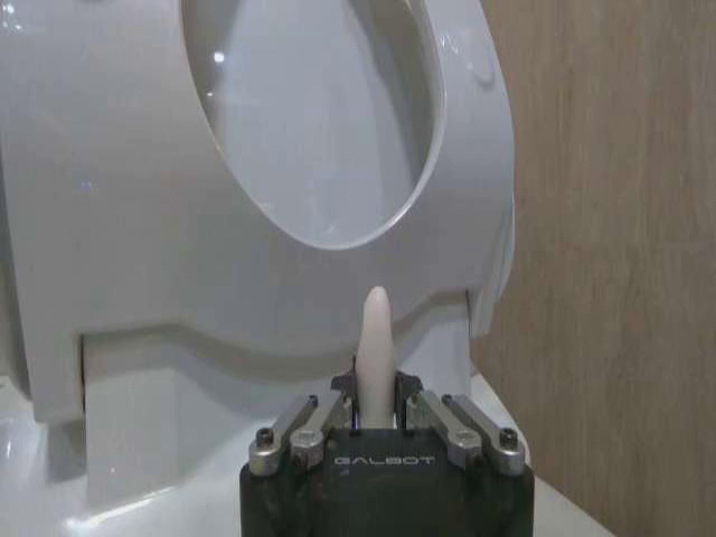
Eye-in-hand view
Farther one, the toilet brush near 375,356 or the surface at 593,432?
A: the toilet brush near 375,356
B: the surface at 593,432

B

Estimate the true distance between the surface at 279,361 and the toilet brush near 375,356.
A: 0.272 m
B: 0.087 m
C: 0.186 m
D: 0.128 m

B

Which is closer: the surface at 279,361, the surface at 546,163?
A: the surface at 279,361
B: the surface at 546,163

A

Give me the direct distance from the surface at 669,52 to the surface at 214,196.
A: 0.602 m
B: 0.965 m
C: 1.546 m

A

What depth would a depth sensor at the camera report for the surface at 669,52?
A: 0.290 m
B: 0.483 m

B

